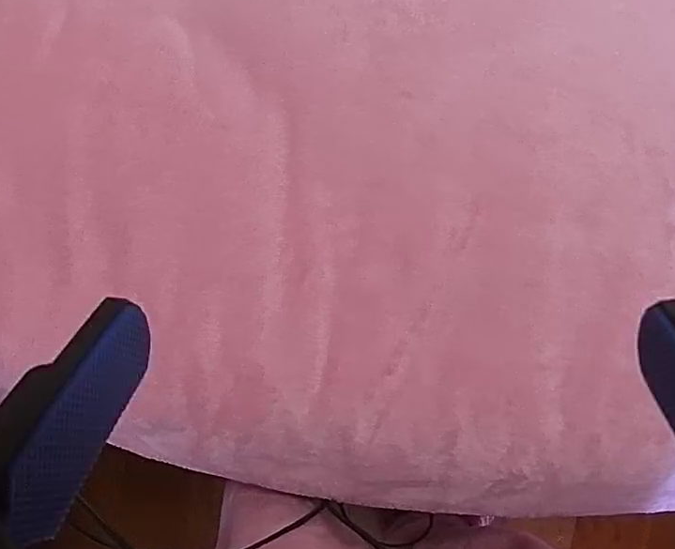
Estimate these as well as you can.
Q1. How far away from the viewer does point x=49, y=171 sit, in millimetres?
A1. 348mm.

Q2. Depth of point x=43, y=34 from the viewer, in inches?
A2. 14.3in.

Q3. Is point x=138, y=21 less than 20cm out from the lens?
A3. No.

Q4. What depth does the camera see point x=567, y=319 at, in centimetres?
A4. 31.7cm.

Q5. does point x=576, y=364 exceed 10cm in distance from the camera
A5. Yes.

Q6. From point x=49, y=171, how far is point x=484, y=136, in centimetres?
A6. 28.4cm.

